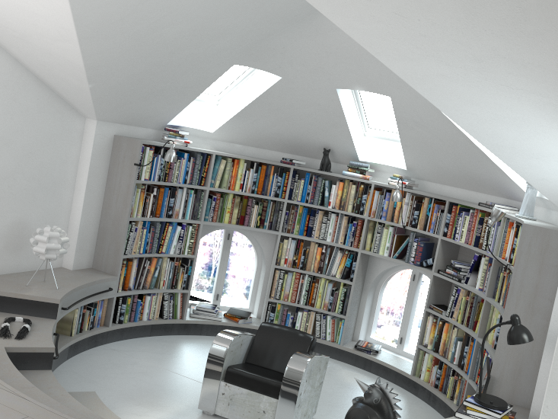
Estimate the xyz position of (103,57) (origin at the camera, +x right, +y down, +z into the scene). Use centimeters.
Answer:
(-135, -118, 526)

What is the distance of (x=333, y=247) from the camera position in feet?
26.0

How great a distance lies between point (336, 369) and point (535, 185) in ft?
12.0

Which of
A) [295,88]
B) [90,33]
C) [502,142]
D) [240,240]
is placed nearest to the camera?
[502,142]

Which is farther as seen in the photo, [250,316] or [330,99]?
[250,316]

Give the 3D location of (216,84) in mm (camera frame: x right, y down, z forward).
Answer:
(-1961, -3923, 21287)

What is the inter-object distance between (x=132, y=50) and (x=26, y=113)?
1.28 metres

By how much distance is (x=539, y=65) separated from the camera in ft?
10.2

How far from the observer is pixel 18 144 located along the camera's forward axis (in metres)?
5.93

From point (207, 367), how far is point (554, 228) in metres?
2.98

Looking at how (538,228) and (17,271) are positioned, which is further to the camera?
(17,271)

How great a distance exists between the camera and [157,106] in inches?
262

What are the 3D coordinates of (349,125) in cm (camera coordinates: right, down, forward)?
(76, -90, 719)

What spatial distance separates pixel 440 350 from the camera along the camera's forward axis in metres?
6.69

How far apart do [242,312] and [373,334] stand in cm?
1155

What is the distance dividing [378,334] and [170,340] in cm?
2215

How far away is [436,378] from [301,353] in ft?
6.32

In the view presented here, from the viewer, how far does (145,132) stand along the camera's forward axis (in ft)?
23.3

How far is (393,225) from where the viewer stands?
7471 mm

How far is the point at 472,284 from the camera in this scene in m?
6.50

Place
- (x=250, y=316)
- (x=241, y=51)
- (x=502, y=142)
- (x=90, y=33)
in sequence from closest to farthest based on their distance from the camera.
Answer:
(x=502, y=142) → (x=90, y=33) → (x=241, y=51) → (x=250, y=316)

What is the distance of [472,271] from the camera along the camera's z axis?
6436mm
